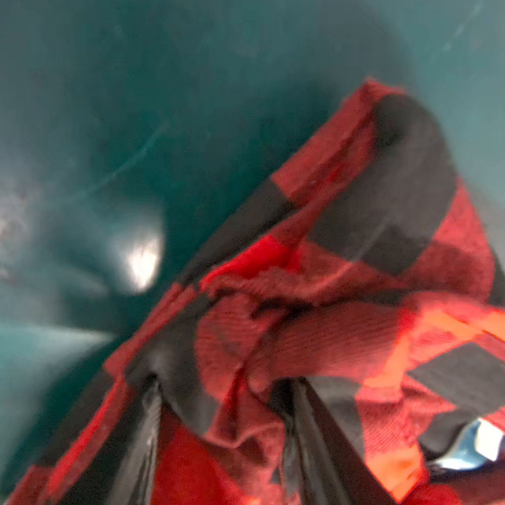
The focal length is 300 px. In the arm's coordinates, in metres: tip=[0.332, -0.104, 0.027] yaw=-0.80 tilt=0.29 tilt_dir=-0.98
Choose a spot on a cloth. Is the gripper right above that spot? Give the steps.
Cloth: at (337, 333)
Going straight down, the gripper lands at: (222, 402)
Offset right in the image ≈ 0.026 m
Offset up in the image ≈ 0.032 m
Image right, in the arm's axes = (cos(yaw), sin(yaw)) = (cos(-0.80), sin(-0.80)) = (0.697, -0.717)
Image up, in the arm's axes = (-sin(yaw), cos(yaw)) = (0.717, 0.697)
Move = offset right × image right + offset up × image up = 0.026 × (0.697, -0.717) + 0.032 × (0.717, 0.697) = (0.041, 0.004) m
Target = tip + move = (0.332, -0.104) + (0.041, 0.004) = (0.373, -0.100) m
Length of the move = √(0.041² + 0.004²) = 0.041 m
Lined up (within 0.02 m)? 0.041 ≥ 0.02, so no
